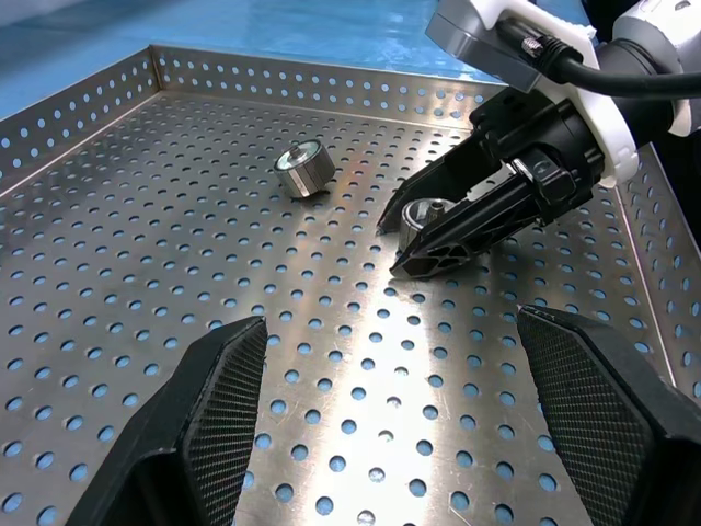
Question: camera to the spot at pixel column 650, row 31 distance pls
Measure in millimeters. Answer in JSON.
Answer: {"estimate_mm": 183}

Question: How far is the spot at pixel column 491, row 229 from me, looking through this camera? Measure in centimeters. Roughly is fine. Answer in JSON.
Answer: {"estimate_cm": 21}

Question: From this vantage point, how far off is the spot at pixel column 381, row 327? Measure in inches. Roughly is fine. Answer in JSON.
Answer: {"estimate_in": 8}

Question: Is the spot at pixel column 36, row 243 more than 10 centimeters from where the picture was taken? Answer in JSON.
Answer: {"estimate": true}

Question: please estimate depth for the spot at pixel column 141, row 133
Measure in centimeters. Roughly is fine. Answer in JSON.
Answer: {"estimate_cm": 34}

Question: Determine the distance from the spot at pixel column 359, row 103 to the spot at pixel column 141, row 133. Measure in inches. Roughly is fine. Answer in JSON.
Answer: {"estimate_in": 7}

